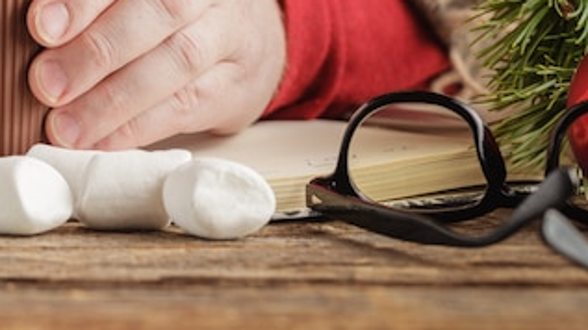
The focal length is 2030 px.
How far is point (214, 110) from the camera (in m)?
0.672
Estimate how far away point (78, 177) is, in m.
0.594
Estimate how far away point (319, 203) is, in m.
0.600
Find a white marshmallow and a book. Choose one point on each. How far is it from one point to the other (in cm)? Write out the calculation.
White marshmallow: pixel (8, 195), depth ~ 57.8 cm
Book: pixel (371, 160), depth ~ 62.7 cm
Difference in the image plane ~ 11.0 cm
Depth difference = 62.7 - 57.8 = 4.9 cm
Total distance = sqrt(difference in the image plane**2 + depth difference**2) = sqrt(11.0**2 + 4.9**2) = 12.0 cm
